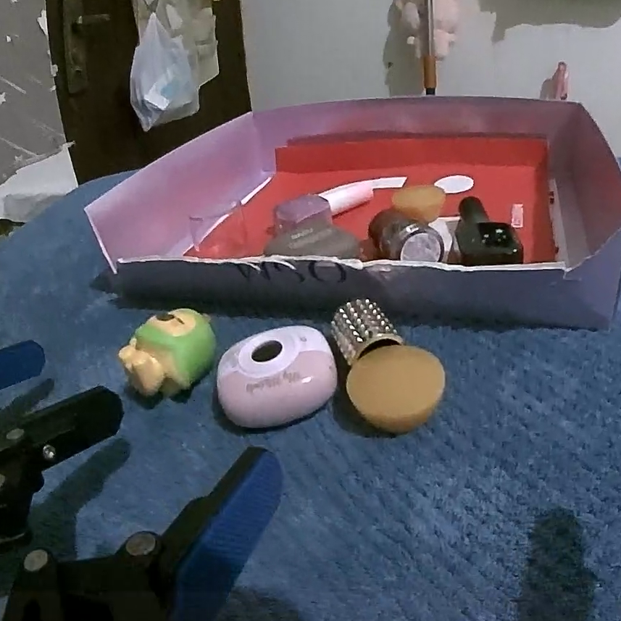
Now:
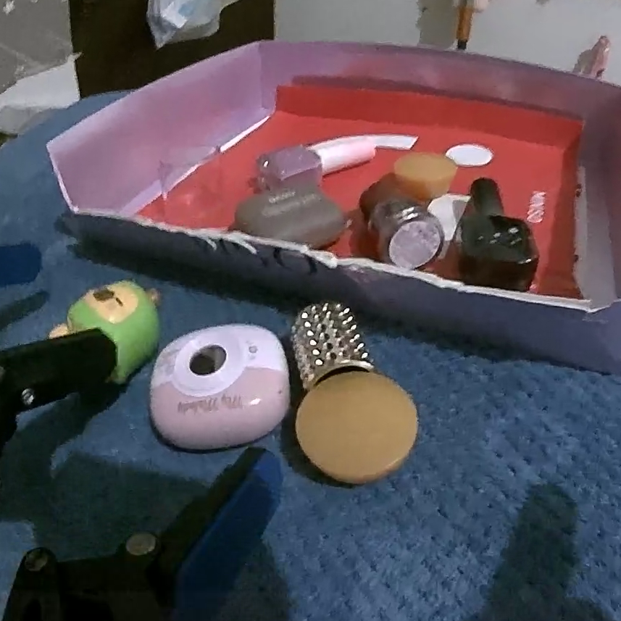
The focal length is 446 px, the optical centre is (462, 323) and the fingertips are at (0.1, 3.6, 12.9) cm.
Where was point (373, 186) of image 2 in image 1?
[377, 216]
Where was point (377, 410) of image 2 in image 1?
[411, 369]
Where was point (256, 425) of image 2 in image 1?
[314, 397]
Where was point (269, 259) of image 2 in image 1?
[305, 273]
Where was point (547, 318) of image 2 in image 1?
[536, 287]
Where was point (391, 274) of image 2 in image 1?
[407, 267]
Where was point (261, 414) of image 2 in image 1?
[317, 386]
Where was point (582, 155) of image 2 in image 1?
[551, 169]
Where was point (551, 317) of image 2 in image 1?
[538, 284]
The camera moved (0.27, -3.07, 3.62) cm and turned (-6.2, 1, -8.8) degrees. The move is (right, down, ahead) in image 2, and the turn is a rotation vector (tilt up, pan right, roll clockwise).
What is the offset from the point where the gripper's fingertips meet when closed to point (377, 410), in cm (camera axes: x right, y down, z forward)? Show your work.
In image 1: (411, 369)
Lens distortion: small
Without the rotation = (411, 369) rotated by (6.2, -1, 8.8) degrees = (401, 312)
Disparity in y = 312 - 410 = -98 px
Pixels from centre = 312 - 323 = -11 px
Depth = (focal length * move down - pixels from centre * move ahead) / disparity = (446 * (-3.07) - (-11) * 3.62) / (-98) = (-1369.22 - (-39.82)) / (-98) = -1329.4 / (-98) = 13.6 cm
Right of the camera = (x - centre x) * depth / focal length = (377 - 462) * 13.6 / 446 = -2.6 cm
Down from the camera = (y - centre y) * depth / focal length = (410 - 323) * 13.6 / 446 = 2.7 cm
From the fingertips = (right, down, depth) - fingertips = (-2.6, 2.7, 13.6) - (0.1, 3.6, 12.9) = (-2.7, -0.9, 0.7) cm
Between the fingers? maybe
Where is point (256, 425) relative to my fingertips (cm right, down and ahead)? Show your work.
In image 1: (314, 397)
Lens distortion: too large to triangulate
Estimated depth: about 12.6 cm
Right of the camera: about -6.4 cm
Down from the camera: about 3.2 cm
From the fingertips = (right, down, depth) - fingertips = (-6.4, 3.2, 12.6) - (0.1, 3.6, 12.9) = (-6.5, -0.4, -0.3) cm
Between the fingers? no
